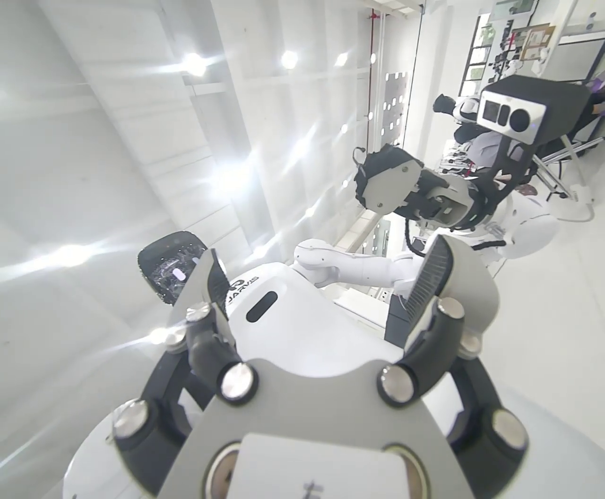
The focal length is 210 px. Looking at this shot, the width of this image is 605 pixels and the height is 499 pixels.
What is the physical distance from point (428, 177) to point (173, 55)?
472.3 cm

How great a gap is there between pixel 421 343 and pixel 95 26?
4.712 meters

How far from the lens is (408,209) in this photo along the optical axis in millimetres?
209

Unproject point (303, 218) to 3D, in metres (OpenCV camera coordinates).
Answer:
(-0.488, -0.432, 5.942)

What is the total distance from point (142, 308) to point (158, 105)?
11.608 ft

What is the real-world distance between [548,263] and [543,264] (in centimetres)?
8.4

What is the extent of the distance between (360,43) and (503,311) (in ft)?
23.111

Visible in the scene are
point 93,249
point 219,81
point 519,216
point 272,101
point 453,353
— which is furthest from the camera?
point 272,101

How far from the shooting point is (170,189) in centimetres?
368.9

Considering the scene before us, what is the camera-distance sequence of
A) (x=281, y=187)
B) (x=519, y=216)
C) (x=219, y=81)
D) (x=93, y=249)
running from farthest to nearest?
(x=281, y=187) → (x=219, y=81) → (x=93, y=249) → (x=519, y=216)

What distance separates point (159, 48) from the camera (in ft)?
10.283

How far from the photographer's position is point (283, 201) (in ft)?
17.499

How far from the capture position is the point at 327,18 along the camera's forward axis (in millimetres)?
4794

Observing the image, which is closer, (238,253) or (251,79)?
(251,79)

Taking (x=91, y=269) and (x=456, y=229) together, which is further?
(x=91, y=269)

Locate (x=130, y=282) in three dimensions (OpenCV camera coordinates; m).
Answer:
(-3.360, 0.862, 3.716)

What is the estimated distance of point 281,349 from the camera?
1.082ft

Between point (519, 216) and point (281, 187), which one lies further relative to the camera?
point (281, 187)

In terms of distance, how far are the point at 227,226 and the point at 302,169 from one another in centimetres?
233.9

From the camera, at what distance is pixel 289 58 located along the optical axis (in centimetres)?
445.9

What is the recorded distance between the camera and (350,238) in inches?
276.95

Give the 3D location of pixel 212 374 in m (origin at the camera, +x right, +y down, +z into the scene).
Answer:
(-0.032, 0.042, 0.062)

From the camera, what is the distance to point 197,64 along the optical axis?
11.430ft
